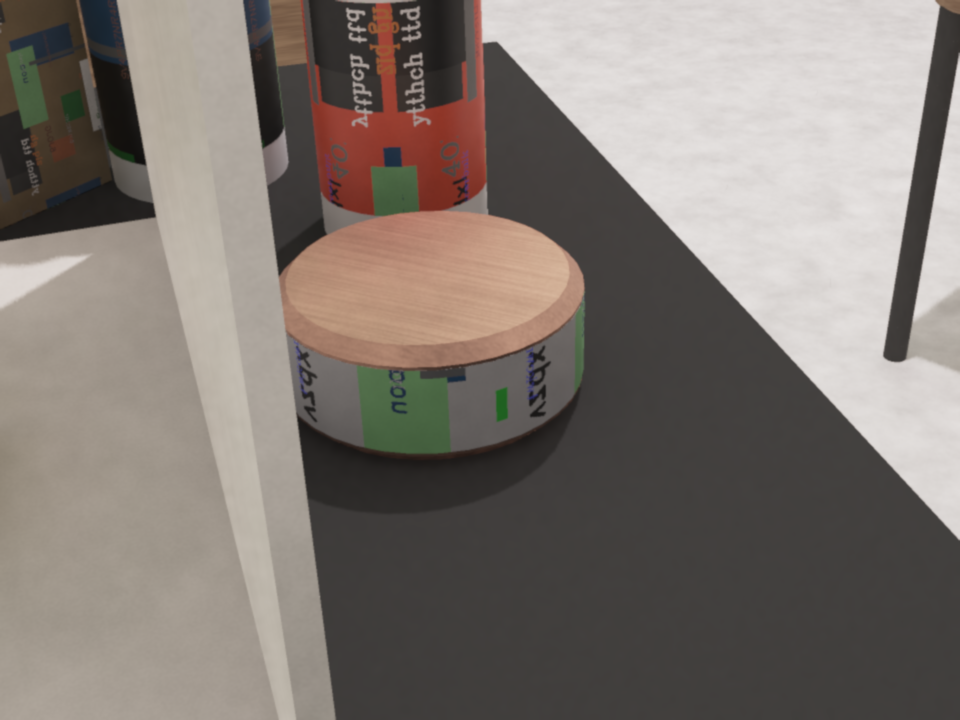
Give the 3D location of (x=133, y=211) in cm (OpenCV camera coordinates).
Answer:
(-12.8, -5.5, 46.5)

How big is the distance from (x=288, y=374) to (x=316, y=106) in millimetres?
273

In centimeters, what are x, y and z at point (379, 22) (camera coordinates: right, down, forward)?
(-3.1, -10.3, 38.5)

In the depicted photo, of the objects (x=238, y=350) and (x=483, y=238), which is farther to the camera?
(x=483, y=238)

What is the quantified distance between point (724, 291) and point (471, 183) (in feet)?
0.305

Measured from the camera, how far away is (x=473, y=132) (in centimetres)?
41.9

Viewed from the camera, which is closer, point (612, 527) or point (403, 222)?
point (612, 527)

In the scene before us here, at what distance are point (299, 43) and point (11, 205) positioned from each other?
0.451 m

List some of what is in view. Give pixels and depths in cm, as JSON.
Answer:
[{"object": "can", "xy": [433, 333], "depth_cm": 31.4}]

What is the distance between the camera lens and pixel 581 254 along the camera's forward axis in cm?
42.5

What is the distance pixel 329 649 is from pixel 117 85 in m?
0.259

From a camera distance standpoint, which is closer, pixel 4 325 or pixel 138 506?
pixel 138 506

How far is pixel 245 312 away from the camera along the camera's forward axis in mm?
152

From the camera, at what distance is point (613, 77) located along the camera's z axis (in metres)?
2.437

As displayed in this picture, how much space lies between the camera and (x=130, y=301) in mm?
394

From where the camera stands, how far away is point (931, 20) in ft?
8.790

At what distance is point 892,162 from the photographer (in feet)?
6.732

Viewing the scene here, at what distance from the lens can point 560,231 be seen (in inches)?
17.33
